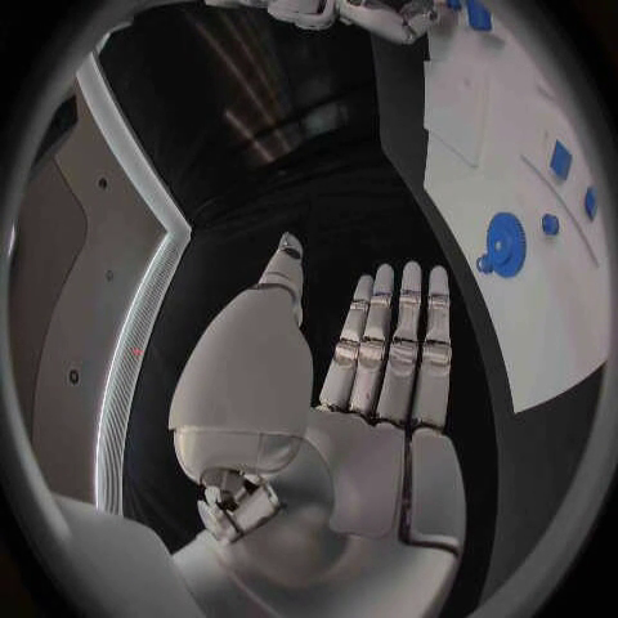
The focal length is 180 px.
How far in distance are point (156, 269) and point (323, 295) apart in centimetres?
161.0

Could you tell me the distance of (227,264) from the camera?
3.767ft

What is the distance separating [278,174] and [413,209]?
3.341 ft

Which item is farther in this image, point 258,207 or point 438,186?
point 258,207

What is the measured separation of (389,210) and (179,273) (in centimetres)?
177.8

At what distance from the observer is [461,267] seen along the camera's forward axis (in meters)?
0.24

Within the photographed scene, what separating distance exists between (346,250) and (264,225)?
0.64m

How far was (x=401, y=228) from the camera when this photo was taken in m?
0.84

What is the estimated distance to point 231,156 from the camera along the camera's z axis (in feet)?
3.66

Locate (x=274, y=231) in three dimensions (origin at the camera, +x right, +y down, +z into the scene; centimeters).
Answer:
(-25.3, -42.1, 111.2)

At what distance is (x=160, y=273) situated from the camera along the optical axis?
4.230 feet

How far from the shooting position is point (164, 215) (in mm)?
1317

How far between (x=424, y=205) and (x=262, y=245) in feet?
3.21

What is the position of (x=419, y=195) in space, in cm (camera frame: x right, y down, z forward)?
(26.5, -22.9, 35.5)

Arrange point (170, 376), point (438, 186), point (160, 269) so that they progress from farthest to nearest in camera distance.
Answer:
point (160, 269), point (170, 376), point (438, 186)

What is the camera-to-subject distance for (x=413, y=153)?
31.8 centimetres

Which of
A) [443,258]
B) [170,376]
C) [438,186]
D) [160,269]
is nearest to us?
[438,186]

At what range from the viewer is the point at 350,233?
3.010 ft

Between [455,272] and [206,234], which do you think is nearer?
[455,272]

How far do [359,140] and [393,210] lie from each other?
0.51 metres

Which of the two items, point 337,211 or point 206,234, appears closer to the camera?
point 337,211

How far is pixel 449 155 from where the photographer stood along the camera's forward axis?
18.7 centimetres

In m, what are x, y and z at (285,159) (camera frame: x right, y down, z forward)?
(-0.209, -0.916, 1.137)
